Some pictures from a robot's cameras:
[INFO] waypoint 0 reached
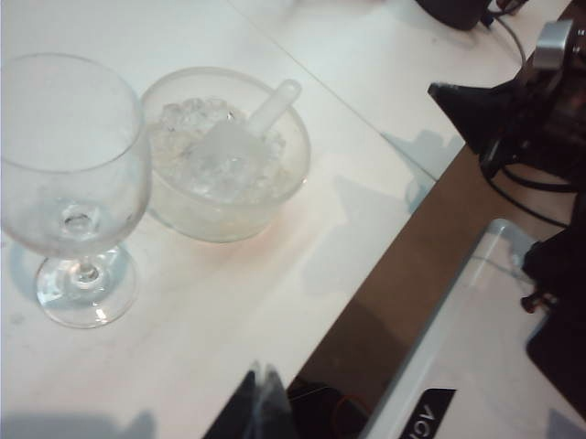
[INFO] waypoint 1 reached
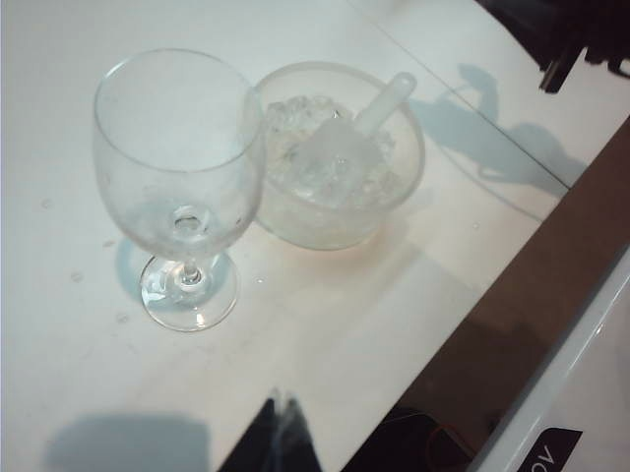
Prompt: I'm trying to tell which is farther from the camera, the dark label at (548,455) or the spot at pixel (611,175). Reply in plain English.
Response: The spot at pixel (611,175) is the more distant one.

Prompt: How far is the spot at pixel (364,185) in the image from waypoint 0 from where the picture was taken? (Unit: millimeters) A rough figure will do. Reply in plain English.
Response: Approximately 488 mm.

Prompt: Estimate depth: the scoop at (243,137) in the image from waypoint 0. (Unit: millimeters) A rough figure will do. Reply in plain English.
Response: Around 374 mm.

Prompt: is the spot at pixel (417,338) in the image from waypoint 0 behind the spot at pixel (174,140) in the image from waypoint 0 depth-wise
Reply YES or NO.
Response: YES

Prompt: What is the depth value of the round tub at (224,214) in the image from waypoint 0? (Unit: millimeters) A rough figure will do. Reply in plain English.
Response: 339 mm or so.

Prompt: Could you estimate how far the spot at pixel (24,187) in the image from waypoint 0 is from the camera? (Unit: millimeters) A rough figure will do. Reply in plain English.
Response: Somewhere near 166 mm.

